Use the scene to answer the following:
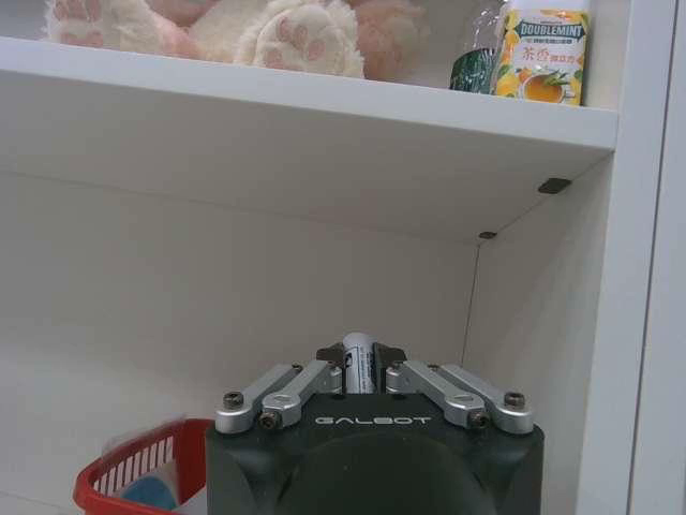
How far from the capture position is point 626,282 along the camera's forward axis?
0.553ft

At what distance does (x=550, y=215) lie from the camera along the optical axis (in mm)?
236

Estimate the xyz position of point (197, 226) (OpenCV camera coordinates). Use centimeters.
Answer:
(-14.6, -3.5, 43.6)

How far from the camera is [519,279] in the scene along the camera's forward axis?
0.889 feet

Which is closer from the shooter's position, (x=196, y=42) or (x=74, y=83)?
(x=74, y=83)

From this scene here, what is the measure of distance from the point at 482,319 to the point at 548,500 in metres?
0.175

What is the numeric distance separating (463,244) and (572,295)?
0.717ft

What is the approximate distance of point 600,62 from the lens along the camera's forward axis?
20.2cm

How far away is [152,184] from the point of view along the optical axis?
38.9 cm

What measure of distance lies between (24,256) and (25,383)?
0.438ft

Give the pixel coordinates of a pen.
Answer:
[357,365]

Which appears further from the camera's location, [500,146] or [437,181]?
[437,181]

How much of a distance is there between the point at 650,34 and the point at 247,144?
201 mm

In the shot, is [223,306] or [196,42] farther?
[223,306]

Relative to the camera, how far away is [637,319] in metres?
0.166

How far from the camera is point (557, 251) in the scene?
0.217 meters

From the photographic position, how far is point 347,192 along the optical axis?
30.8cm

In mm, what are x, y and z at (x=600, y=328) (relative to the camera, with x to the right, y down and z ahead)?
(105, 27, 167)
